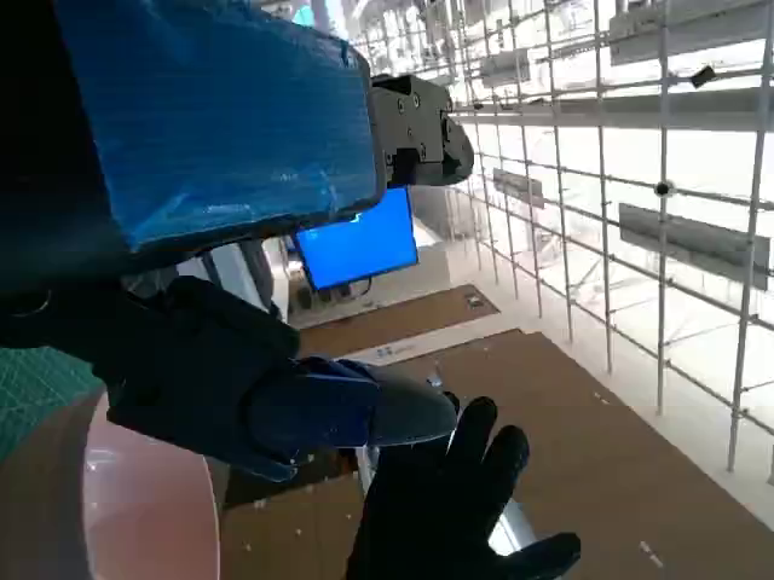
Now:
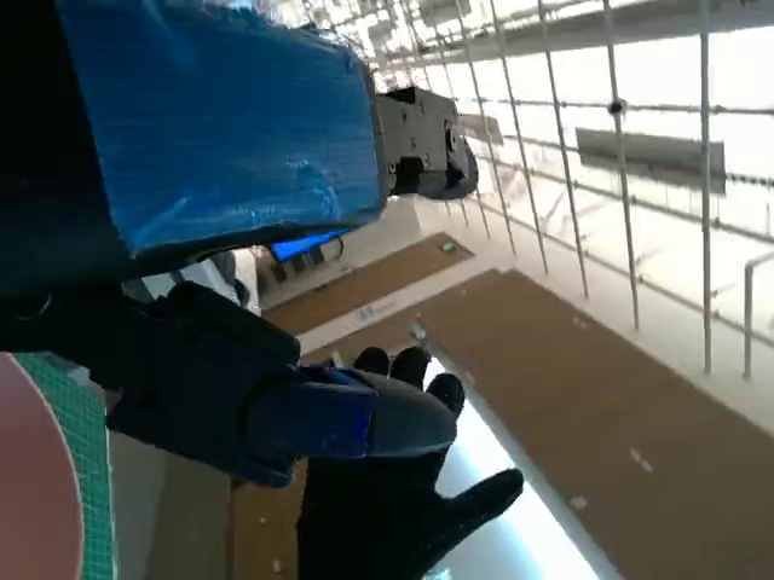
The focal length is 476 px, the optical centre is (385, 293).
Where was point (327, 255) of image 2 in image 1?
[354, 291]
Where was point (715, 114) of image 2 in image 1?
[765, 210]
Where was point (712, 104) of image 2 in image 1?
[762, 200]
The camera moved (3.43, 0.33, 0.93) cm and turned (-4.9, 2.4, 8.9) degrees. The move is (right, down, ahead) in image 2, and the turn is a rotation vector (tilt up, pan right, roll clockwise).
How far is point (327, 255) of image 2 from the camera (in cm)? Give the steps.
Match in image 1: (354, 291)
Lens distortion: small
Corrected for the turn = (354, 291) rotated by (4.9, -2.4, -8.9) degrees = (331, 257)
Disparity in x = 331 − 327 = 4 px, too small to triangulate
Depth by eye ≈ 525.1 cm
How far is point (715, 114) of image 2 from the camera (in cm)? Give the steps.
Match in image 1: (765, 210)
Lens distortion: small
Corrected for the turn = (765, 210) rotated by (4.9, -2.4, -8.9) degrees = (722, 114)
Disparity in x = 722 − 715 = 7 px, too small to triangulate
Depth by eye ≈ 223.7 cm
